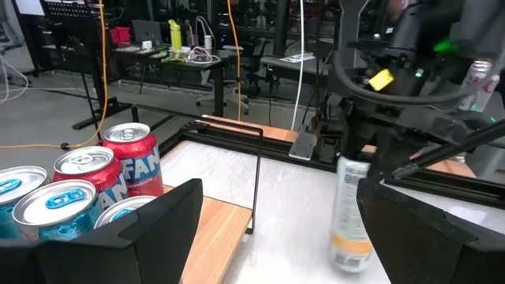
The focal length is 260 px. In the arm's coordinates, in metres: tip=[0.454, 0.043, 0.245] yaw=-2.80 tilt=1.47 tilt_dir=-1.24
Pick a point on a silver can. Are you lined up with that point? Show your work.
Silver can: at (21, 178)
Going straight down, the gripper lands: below the picture
Gap right in the picture ≈ -0.197 m
Gap up in the picture ≈ 0.083 m
Picture right, in the arm's axes = (cos(yaw), sin(yaw)) = (cos(-2.80), sin(-2.80)) = (-0.942, -0.335)
Picture up, in the arm's axes = (-sin(yaw), cos(yaw)) = (0.335, -0.942)
Move = gap right * picture right + gap up * picture up = -0.197 * (-0.942, -0.335) + 0.083 * (0.335, -0.942) = (0.213, -0.012) m
New position = tip + move = (0.454, 0.043) + (0.213, -0.012) = (0.667, 0.031) m
Distance to move = sqrt(0.213^2 + (-0.012)^2) = 0.213 m
Lined up (within 0.02 m)? 0.213 >= 0.02, so no
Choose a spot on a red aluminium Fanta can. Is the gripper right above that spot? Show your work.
Red aluminium Fanta can: at (129, 138)
Going straight down, the gripper lands: below the picture
Gap right in the picture ≈ -0.155 m
Gap up in the picture ≈ 0.183 m
Picture right, in the arm's axes = (cos(yaw), sin(yaw)) = (cos(-2.80), sin(-2.80)) = (-0.942, -0.335)
Picture up, in the arm's axes = (-sin(yaw), cos(yaw)) = (0.335, -0.942)
Move = gap right * picture right + gap up * picture up = -0.155 * (-0.942, -0.335) + 0.183 * (0.335, -0.942) = (0.207, -0.120) m
New position = tip + move = (0.454, 0.043) + (0.207, -0.120) = (0.661, -0.077) m
Distance to move = sqrt(0.207^2 + (-0.120)^2) = 0.239 m
Lined up (within 0.02 m)? 0.239 >= 0.02, so no
